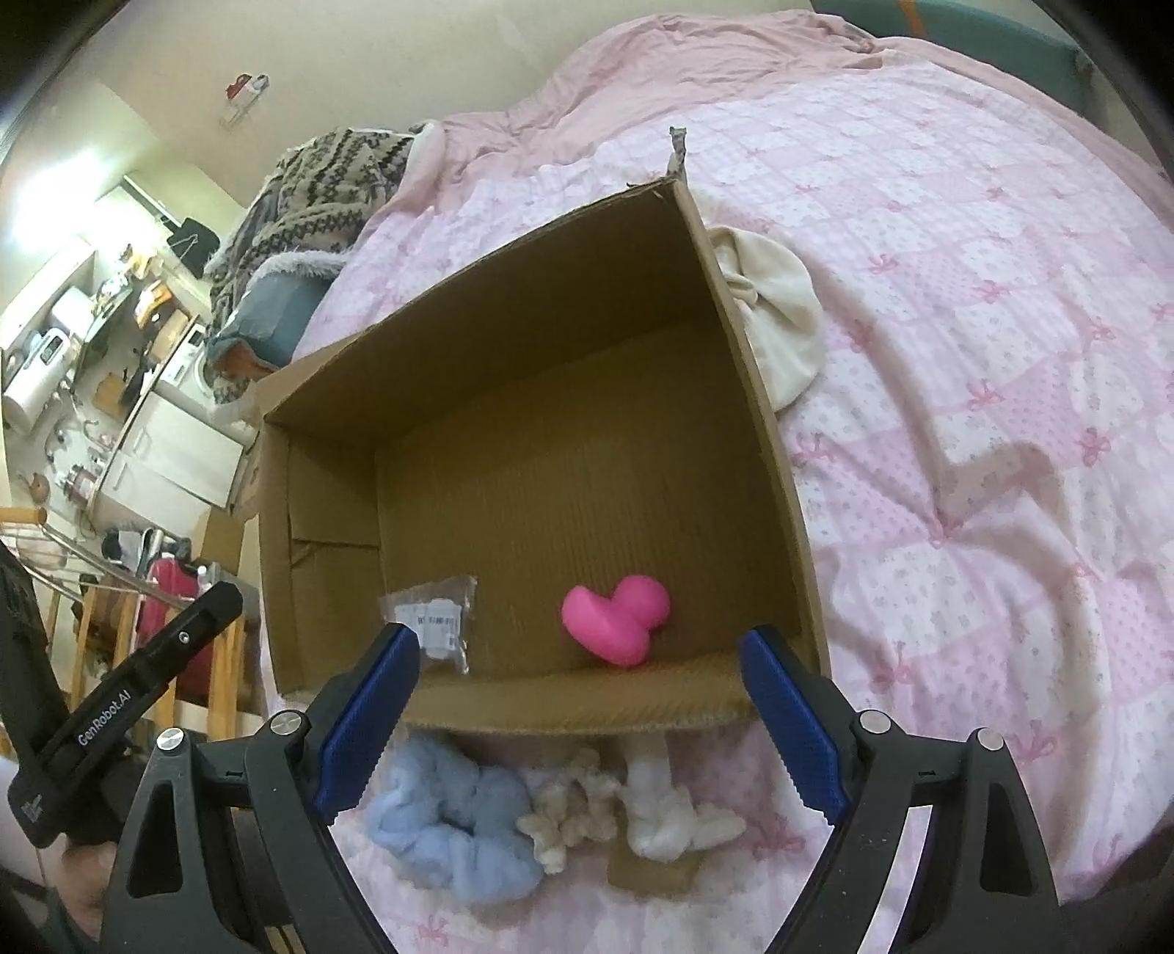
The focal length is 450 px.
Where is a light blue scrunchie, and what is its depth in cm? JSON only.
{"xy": [446, 816], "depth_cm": 18.4}
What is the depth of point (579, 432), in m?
0.254
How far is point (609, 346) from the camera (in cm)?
25.0
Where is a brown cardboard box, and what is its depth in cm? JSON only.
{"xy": [560, 419], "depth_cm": 26.1}
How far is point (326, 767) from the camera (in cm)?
6.0
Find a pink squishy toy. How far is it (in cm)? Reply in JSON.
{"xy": [613, 627], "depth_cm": 19.2}
